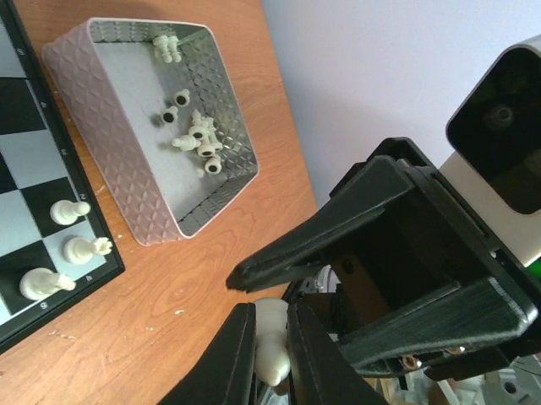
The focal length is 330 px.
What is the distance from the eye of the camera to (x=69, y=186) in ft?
0.71

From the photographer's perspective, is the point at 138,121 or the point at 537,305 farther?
the point at 138,121

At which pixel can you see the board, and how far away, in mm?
[25, 169], 194 mm

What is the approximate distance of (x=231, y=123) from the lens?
37.9 cm

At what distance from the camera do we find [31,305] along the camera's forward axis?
18.5cm

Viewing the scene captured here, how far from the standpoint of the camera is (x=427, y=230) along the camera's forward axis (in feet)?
0.43

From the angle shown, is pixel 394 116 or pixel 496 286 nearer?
pixel 496 286

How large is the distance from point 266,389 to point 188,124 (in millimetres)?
337

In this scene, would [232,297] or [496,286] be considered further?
[232,297]

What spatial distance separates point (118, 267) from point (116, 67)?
0.17 meters

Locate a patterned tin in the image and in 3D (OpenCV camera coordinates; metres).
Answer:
[101,127], at (-0.120, -0.055, 0.238)

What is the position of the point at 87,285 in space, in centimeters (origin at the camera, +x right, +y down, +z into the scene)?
(-11.9, 5.4, 21.7)

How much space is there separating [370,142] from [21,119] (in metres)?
0.64

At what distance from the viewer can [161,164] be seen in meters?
0.32

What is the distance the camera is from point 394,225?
14.5 centimetres

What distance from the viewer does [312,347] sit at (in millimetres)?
67

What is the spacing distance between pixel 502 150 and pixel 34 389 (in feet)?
0.88

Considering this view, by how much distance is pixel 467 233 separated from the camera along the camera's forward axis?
124 millimetres

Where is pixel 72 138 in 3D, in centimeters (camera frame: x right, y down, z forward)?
(-14.4, -4.8, 24.1)
